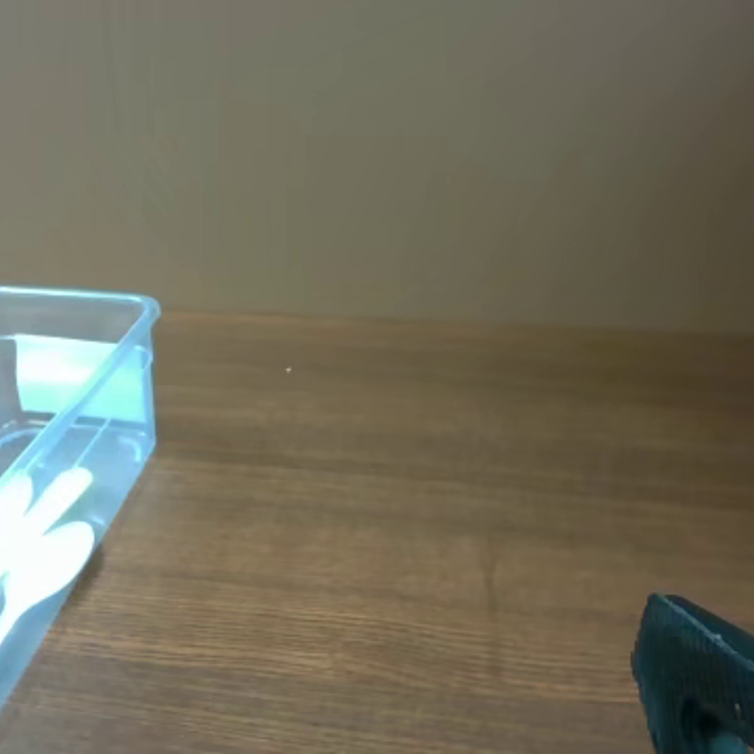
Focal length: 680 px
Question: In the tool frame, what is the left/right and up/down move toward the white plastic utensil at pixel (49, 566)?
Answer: Move 13.4 centimetres left and 16.4 centimetres down.

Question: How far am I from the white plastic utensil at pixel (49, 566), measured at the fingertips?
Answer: The gap is 29.3 centimetres.

